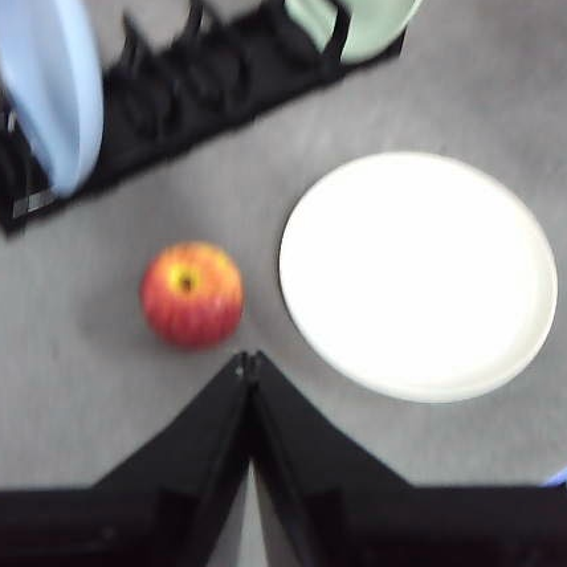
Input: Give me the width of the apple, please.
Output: 7.1 centimetres
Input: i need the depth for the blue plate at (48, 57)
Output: 50.0 centimetres
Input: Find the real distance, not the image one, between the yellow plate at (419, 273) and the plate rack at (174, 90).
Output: 24.5 centimetres
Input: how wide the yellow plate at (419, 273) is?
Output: 20.3 centimetres
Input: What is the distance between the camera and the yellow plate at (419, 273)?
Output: 46.8 centimetres
